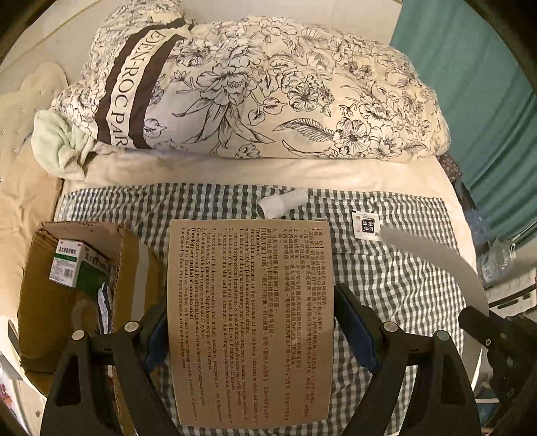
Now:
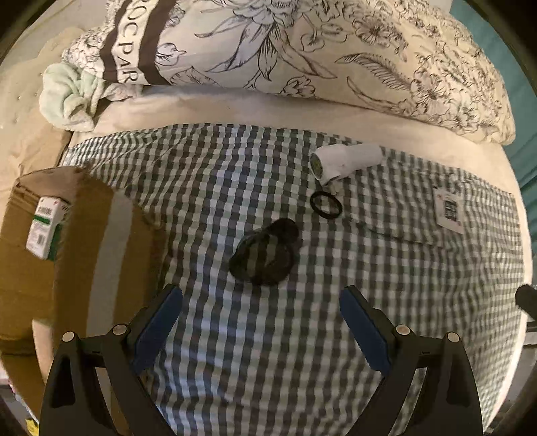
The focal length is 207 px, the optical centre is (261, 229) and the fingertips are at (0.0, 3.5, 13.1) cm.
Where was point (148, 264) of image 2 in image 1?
[157, 288]
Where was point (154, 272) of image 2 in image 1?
[161, 292]
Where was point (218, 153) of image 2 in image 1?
[194, 206]
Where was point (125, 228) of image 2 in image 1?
[146, 261]
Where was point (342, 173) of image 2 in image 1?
[278, 215]
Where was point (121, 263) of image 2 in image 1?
[145, 288]
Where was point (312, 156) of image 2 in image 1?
[257, 205]
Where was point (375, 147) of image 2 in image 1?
[302, 191]
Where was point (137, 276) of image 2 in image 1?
[152, 292]
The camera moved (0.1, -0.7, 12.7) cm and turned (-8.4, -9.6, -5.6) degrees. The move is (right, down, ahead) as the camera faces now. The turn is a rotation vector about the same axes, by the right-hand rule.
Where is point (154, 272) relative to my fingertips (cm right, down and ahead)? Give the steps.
Same point in image 1: (161, 292)
Lens distortion: too large to triangulate
Depth by eye ≈ 20.3 cm
Right of the camera ≈ -11.7 cm
Down from the camera ≈ 4.7 cm
Offset = (right, down, depth) - fingertips = (-11.7, 4.7, 20.3) - (0.0, 3.5, 13.1) = (-11.7, 1.2, 7.2) cm
Between the fingers? no
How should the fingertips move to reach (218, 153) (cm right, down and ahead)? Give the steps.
Same point in image 1: (194, 206)
Lens distortion: too large to triangulate
Depth by eye ≈ 26.2 cm
Right of the camera ≈ -5.7 cm
Down from the camera ≈ -10.3 cm
Offset = (right, down, depth) - fingertips = (-5.7, -10.3, 26.2) - (0.0, 3.5, 13.1) = (-5.7, -13.8, 13.1) cm
Between the fingers? no
